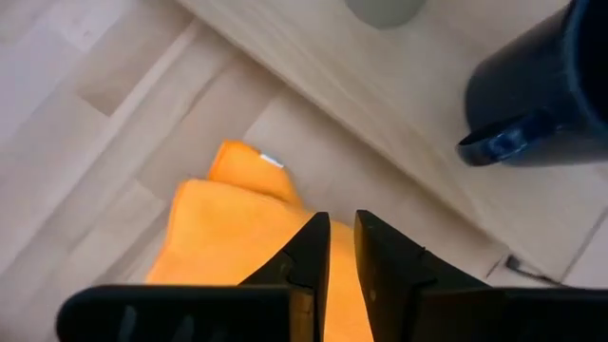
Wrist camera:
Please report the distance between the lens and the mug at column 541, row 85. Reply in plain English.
Looks like 15.2 centimetres.
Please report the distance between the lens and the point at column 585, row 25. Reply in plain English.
It's about 13.6 centimetres away.
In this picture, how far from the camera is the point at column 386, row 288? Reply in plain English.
Roughly 6.3 centimetres from the viewpoint.
